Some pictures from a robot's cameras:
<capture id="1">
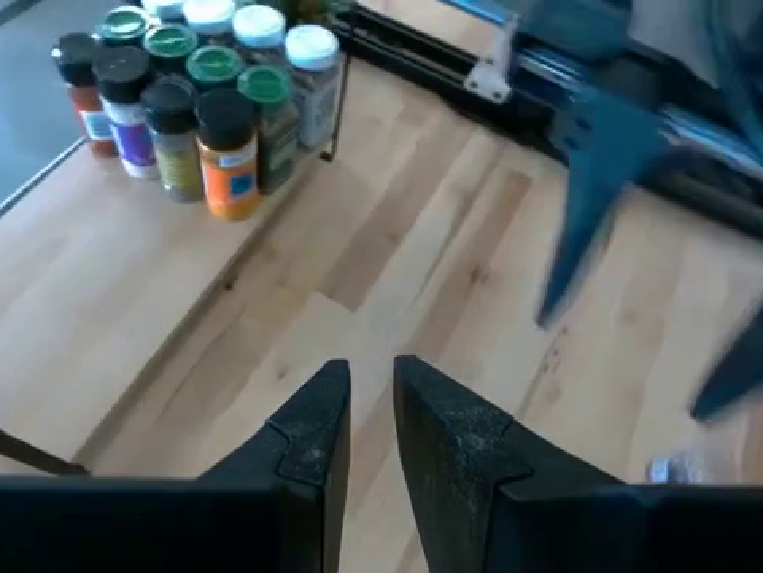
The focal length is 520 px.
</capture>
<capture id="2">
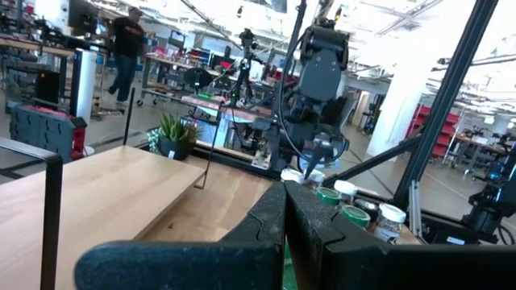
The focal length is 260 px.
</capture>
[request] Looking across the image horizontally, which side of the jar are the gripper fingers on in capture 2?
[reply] Left.
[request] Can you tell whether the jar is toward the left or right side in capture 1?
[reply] Left.
